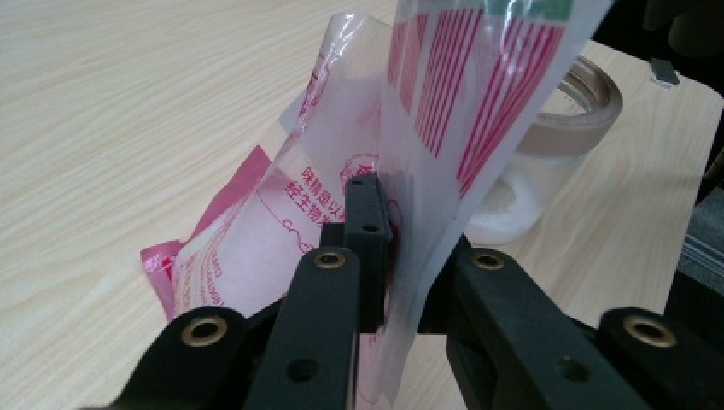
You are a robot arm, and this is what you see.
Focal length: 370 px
The point at [695, 228] is less than 2 m from camera, true?
Answer:
Yes.
The point at [279, 46] — depth, in m? Number only.
Answer:
0.346
How far off is the point at [648, 64] from the point at [279, 46], in m? Number only.
Answer:
0.389
From this vantage point, how far off is the point at [648, 64], in m? Number only.
Answer:
0.396
What's the straight distance from the point at [581, 195] over to the point at [716, 202], in m? Number only.
Answer:
1.360
If you measured from the camera, how much farther would the point at [581, 195] be than the point at [540, 149], in m? Number only.
Answer:
0.097
Can you tell if the point at [164, 274] is closer to the camera than the point at [716, 202]?
Answer:
Yes.
Roughly how far is the point at [695, 228] from the point at [540, 149] in the actual scene, in m? Number only.
Answer:
1.333
